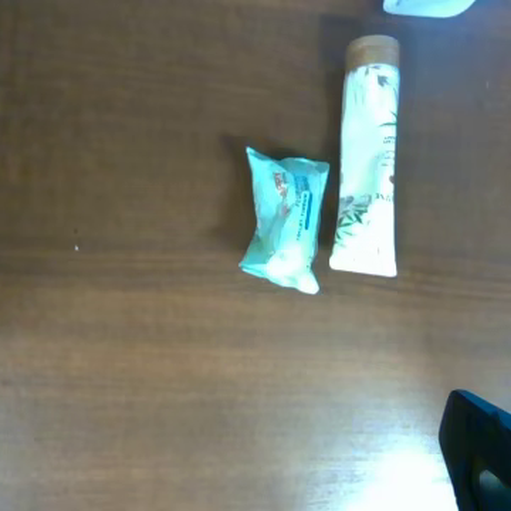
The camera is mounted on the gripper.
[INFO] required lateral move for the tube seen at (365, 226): right
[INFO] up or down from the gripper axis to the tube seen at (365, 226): down
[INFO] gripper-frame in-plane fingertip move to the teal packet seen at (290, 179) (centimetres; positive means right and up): [6.2, -4.4]
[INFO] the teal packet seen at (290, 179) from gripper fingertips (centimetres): 32.7
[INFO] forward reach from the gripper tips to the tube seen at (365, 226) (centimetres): 30.0
